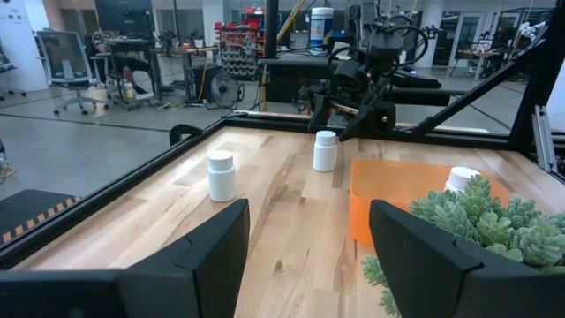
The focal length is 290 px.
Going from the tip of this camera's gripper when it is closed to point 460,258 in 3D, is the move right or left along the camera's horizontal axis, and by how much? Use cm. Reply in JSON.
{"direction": "right", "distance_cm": 2.9}

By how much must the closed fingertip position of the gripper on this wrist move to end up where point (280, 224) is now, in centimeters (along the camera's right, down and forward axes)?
(-1.6, 6.3, 26.2)

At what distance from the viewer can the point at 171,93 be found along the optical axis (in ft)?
12.27

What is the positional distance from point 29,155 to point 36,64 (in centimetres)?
234.2

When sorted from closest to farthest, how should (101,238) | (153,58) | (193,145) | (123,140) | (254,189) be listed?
(101,238) → (254,189) → (193,145) → (123,140) → (153,58)

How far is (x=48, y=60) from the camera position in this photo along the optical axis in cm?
302.4

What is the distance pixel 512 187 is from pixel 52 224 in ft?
2.29

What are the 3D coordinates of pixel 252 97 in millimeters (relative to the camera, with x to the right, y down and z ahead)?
(-425, -828, 3691)

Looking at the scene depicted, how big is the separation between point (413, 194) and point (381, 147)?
24.0 centimetres

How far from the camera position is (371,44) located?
49.7 centimetres

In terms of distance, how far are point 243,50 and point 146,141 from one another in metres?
1.67

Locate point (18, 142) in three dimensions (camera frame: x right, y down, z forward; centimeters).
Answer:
(-240.5, -17.3, 254.9)

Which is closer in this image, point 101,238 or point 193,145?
point 101,238

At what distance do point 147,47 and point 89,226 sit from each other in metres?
3.60

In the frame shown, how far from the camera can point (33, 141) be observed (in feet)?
8.44

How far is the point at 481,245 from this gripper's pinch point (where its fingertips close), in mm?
123

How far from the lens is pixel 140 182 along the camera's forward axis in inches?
18.36

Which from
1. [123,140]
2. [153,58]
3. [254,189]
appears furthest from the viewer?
[153,58]

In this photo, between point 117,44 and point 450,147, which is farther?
point 117,44

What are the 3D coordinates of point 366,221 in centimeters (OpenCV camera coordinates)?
(9.5, 6.9, 33.1)

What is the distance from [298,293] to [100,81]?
405.3cm

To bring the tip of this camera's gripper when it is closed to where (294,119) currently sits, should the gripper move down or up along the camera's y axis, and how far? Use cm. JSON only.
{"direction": "up", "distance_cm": 12.8}

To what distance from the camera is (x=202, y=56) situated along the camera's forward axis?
348.7 centimetres

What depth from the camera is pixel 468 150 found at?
0.62 metres

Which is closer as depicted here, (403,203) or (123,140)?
(403,203)

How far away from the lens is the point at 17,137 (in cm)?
267.3

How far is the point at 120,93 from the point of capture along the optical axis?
11.200ft
